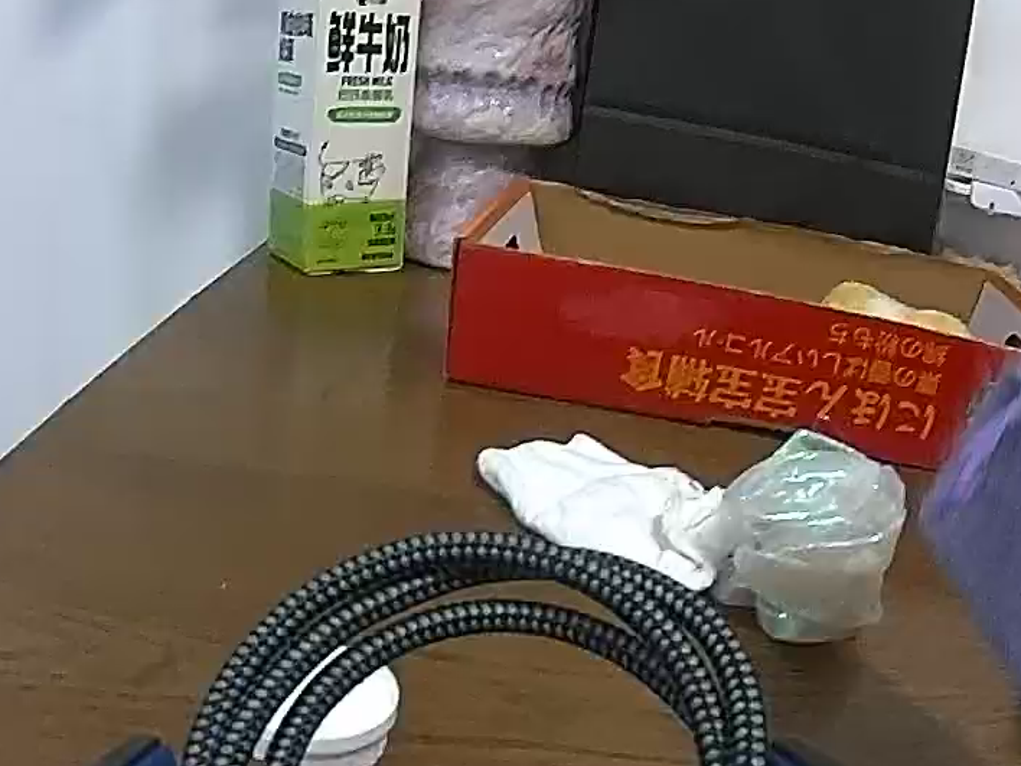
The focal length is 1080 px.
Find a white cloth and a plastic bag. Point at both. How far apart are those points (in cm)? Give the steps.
White cloth: pixel (574, 495), depth ~ 40.0 cm
Plastic bag: pixel (806, 527), depth ~ 32.4 cm
Difference across the image ~ 6.6 cm
Depth difference = 40.0 - 32.4 = 7.6 cm
Straight-line distance = sqrt(difference across the image**2 + depth difference**2) = sqrt(6.6**2 + 7.6**2) = 10.1 cm
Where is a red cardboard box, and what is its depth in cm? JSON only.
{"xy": [599, 299], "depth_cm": 49.5}
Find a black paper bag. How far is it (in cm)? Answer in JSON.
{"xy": [782, 13], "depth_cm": 64.3}
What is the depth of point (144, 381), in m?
0.493
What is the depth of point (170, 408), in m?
0.468
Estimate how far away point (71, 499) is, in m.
0.383
